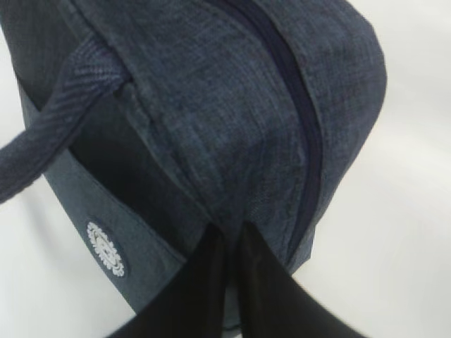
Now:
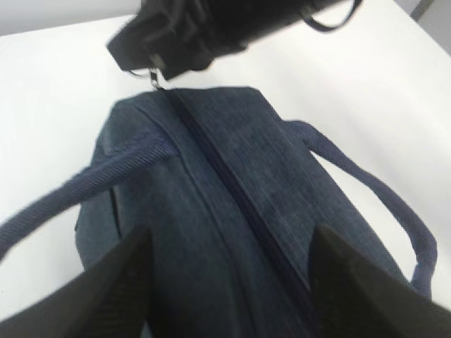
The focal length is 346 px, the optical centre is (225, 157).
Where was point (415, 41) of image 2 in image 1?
out of view
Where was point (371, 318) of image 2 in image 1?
on the gripper
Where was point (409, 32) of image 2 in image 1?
out of view
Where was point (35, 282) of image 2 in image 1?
[41, 224]
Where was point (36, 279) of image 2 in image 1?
[41, 221]
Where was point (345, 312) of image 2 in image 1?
on the gripper
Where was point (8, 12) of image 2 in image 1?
out of view
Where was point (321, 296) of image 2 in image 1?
on the gripper
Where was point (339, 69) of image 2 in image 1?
out of view
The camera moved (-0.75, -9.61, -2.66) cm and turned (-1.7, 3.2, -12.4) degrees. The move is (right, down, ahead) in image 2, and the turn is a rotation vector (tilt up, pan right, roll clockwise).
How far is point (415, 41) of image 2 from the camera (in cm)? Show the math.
Same point in image 1: out of view, so can't triangulate
Depth by eye ≈ 61.3 cm
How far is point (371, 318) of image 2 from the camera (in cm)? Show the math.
Same point in image 1: it moves with the camera, so can't triangulate
Depth by eye ≈ 7.3 cm
